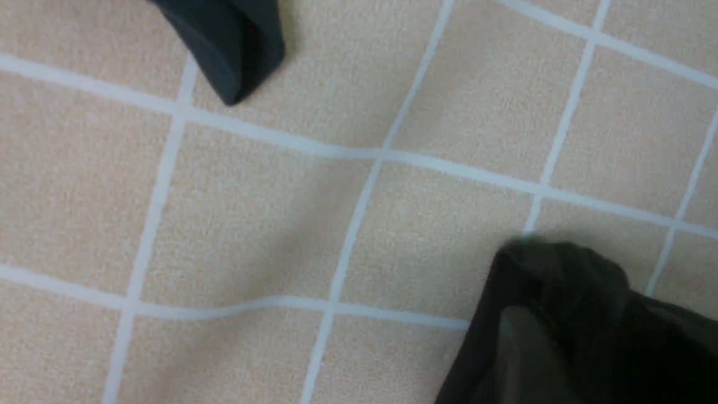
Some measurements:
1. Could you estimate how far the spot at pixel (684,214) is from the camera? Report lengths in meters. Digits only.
0.160
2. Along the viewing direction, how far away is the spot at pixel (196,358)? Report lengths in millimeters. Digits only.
127
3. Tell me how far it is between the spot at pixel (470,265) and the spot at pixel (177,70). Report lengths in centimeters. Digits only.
8.3
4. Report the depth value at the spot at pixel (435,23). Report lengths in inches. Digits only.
4.6
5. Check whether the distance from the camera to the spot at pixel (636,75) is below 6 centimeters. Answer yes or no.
No.
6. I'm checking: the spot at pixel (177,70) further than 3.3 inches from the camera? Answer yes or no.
Yes.
